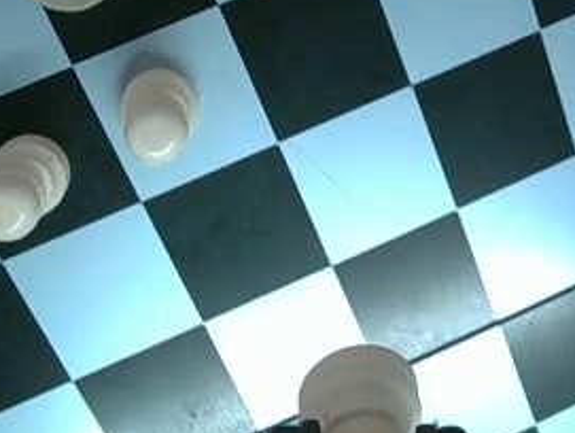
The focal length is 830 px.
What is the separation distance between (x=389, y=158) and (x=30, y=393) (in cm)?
9.5

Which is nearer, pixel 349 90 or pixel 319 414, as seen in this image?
pixel 319 414

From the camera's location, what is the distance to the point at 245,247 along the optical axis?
186mm

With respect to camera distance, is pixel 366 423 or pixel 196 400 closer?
pixel 366 423

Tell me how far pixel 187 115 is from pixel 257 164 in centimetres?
2.2

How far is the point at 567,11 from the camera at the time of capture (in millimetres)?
177

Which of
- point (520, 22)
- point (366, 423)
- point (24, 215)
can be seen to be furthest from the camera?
point (520, 22)

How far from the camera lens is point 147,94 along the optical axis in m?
0.161

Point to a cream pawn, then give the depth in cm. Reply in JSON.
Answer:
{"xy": [357, 395], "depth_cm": 10.6}

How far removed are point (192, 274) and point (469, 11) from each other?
83 millimetres

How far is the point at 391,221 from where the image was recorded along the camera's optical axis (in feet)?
0.616

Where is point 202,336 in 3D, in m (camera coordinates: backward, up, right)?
(-0.191, -0.027, -0.019)

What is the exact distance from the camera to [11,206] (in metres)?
0.149

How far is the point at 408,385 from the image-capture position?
4.36 inches

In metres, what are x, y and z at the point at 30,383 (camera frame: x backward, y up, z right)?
(-0.190, -0.036, -0.056)

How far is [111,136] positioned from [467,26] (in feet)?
0.259

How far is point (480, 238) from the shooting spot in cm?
19.2

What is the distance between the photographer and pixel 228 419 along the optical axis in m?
0.199
